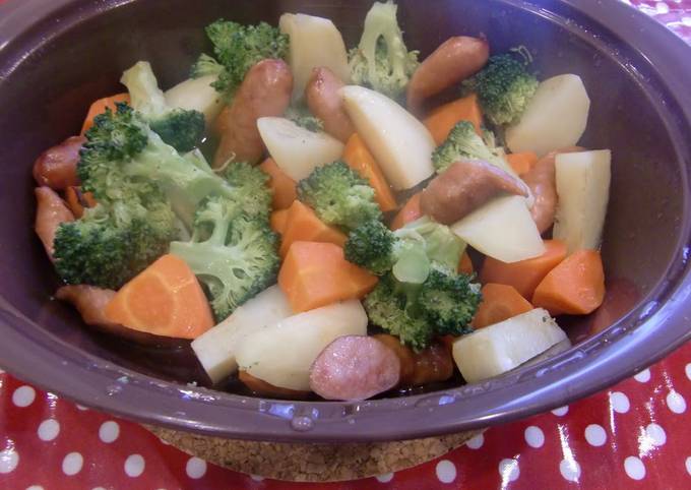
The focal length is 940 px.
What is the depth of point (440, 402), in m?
0.342
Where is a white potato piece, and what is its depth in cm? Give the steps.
Location: (298, 344)
Edge pixels: (243, 370), (364, 309)
Size in pixels = √((364 - 243)² + (370 - 309)²) = 136 px
True size ≈ 5.7 cm
Depth = focal length · true size / size in pixels = 940 · 5.7 / 136 = 39.4 cm
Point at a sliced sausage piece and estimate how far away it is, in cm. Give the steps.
Location: (250, 108)
Edge pixels: (217, 167), (281, 60)
Size in pixels = √((281 - 217)² + (167 - 60)²) = 125 px
True size ≈ 6.0 cm
Depth = focal length · true size / size in pixels = 940 · 6.0 / 125 = 45.1 cm
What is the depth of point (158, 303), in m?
0.416
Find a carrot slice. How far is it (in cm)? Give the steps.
Location: (163, 301)
Edge pixels: (108, 303), (207, 303)
Size in pixels = 207 - 108 = 99 px
True size ≈ 4.4 cm
Depth = focal length · true size / size in pixels = 940 · 4.4 / 99 = 41.8 cm
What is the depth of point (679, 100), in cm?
41.9
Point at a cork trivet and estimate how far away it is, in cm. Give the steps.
Location: (314, 456)
Edge pixels: (146, 426), (479, 432)
Size in pixels = √((479 - 146)² + (432 - 426)²) = 333 px
True size ≈ 14.5 cm
Depth = focal length · true size / size in pixels = 940 · 14.5 / 333 = 40.9 cm
